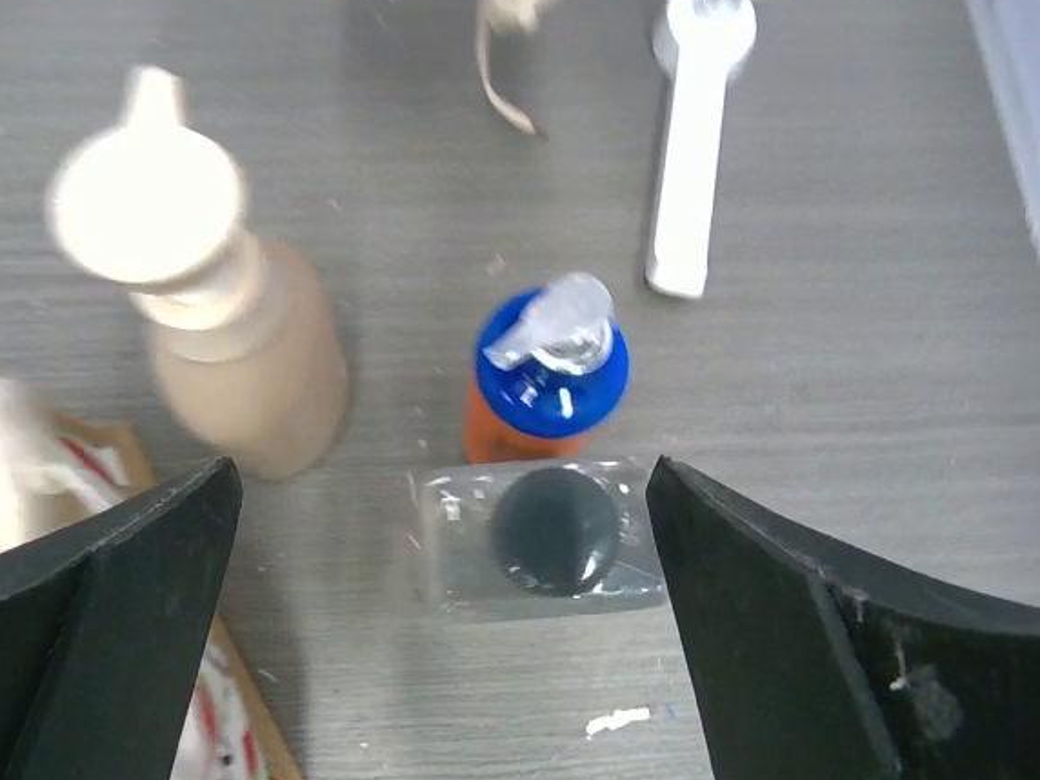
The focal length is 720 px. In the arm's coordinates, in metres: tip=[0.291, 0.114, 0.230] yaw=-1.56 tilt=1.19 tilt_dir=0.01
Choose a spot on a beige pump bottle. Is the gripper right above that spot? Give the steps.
Beige pump bottle: pixel (148, 195)
Going straight down, the gripper lands at: (443, 563)
Gap right in the picture ≈ -0.079 m
Gap up in the picture ≈ 0.079 m
Picture right, in the arm's axes = (cos(yaw), sin(yaw)) = (cos(-1.56), sin(-1.56)) = (0.011, -1.000)
Picture up, in the arm's axes = (-sin(yaw), cos(yaw)) = (1.000, 0.011)
Move = gap right × picture right + gap up × picture up = -0.079 × (0.011, -1.000) + 0.079 × (1.000, 0.011) = (0.078, 0.080) m
Target = tip + move = (0.291, 0.114) + (0.078, 0.080) = (0.369, 0.194) m
Length of the move = √(0.078² + 0.080²) = 0.112 m
Lined up (within 0.02 m)? 0.112 ≥ 0.02, so no
